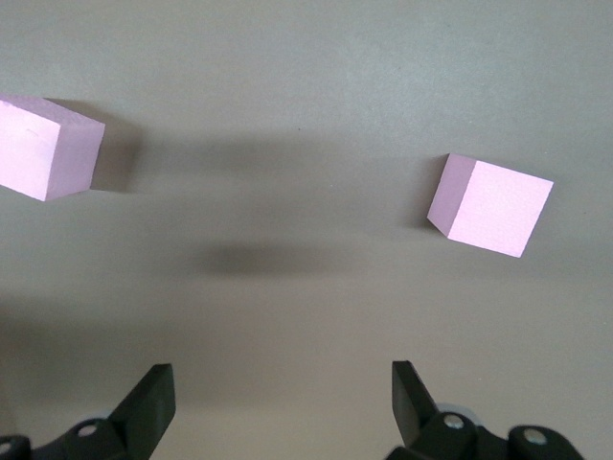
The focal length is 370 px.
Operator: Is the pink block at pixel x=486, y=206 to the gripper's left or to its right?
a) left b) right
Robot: b
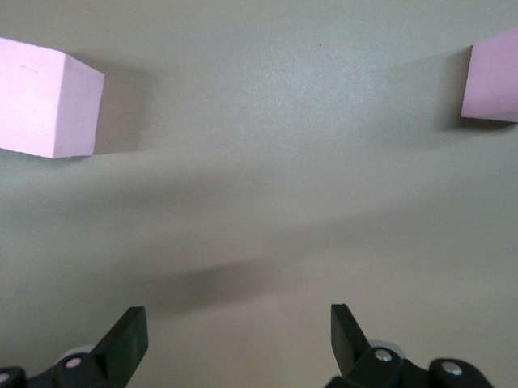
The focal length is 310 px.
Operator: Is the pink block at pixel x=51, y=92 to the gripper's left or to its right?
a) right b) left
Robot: b
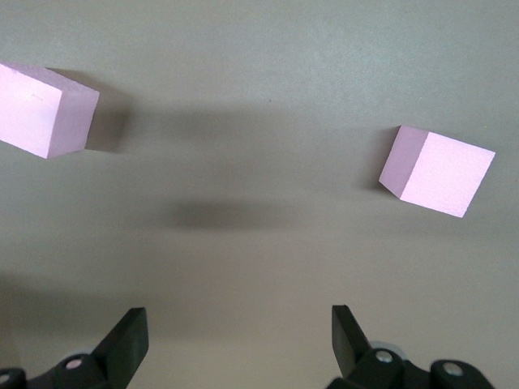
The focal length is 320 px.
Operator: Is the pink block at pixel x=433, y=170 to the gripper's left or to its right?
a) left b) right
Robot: b
